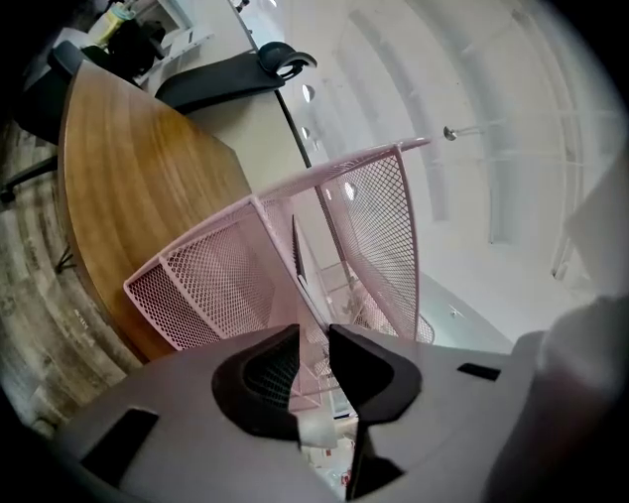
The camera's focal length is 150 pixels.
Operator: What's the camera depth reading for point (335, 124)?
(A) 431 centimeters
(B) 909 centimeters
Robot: A
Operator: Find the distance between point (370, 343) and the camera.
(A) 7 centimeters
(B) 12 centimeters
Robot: A
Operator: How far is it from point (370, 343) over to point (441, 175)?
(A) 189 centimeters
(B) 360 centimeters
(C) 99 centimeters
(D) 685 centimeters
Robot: B
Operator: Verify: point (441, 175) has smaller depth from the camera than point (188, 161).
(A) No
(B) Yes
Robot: A
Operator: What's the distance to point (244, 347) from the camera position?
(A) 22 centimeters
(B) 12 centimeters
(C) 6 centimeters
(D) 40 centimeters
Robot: C
